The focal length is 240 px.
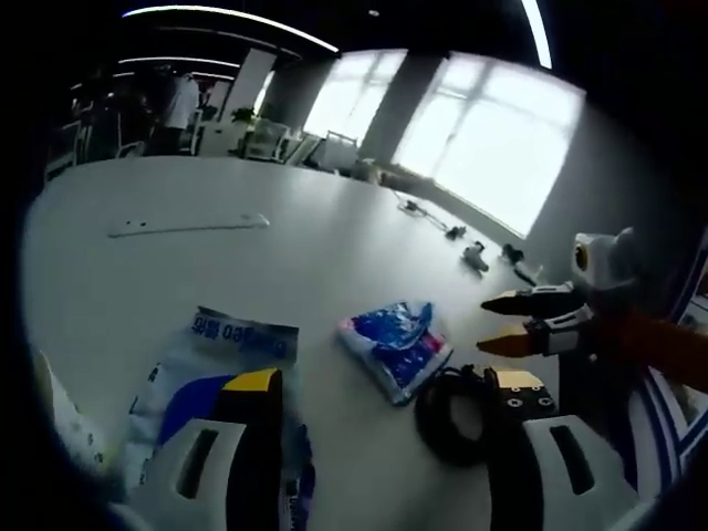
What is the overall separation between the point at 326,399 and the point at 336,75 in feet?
15.114

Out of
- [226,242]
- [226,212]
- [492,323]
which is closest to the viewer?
[226,242]

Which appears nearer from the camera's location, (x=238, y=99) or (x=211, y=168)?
(x=211, y=168)

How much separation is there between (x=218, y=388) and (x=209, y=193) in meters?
0.451

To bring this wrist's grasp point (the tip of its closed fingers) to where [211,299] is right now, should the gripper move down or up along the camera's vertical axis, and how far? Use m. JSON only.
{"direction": "up", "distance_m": 0.022}

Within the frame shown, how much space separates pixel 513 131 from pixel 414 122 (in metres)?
1.164

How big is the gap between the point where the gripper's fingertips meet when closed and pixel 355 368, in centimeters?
10.5

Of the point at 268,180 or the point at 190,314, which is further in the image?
the point at 268,180

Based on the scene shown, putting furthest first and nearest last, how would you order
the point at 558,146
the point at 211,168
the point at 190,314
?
the point at 558,146, the point at 211,168, the point at 190,314

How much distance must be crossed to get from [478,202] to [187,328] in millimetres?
2358

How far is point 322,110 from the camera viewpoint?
10.755 feet

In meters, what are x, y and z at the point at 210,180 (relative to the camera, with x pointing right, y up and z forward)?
(-0.417, 0.231, 0.454)

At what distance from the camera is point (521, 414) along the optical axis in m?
0.064

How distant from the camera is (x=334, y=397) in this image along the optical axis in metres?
0.180

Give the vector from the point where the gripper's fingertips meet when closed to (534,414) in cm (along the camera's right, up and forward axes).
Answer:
(6.3, -0.4, -6.3)

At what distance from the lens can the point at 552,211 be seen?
1.618 metres

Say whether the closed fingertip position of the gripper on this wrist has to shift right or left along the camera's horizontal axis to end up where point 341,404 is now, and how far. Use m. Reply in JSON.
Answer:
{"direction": "left", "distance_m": 0.027}

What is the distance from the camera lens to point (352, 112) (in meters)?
2.914

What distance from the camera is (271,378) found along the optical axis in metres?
0.091

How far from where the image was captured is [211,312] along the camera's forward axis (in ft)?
0.560

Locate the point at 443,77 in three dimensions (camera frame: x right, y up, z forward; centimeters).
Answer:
(81.3, 234.0, 202.2)

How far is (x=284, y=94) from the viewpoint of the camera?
3783 mm

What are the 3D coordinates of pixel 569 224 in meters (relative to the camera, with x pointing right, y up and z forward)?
(1.720, 0.428, 1.529)

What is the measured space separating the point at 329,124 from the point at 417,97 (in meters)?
1.618

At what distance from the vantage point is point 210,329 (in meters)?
0.161

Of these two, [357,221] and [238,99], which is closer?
[357,221]

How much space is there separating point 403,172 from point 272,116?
3.836m
